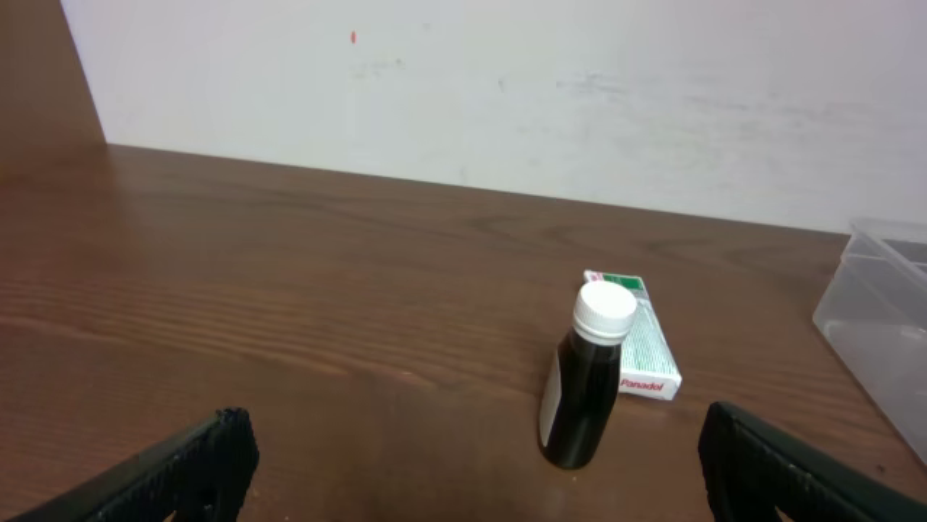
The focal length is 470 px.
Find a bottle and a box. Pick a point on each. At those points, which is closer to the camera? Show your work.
Bottle: pixel (581, 392), depth ≈ 24.9 cm
Box: pixel (871, 313), depth ≈ 36.6 cm
Depths: 24.9 < 36.6
Closer: bottle
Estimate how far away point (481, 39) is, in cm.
52.5
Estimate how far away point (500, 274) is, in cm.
45.4
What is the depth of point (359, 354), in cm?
34.7
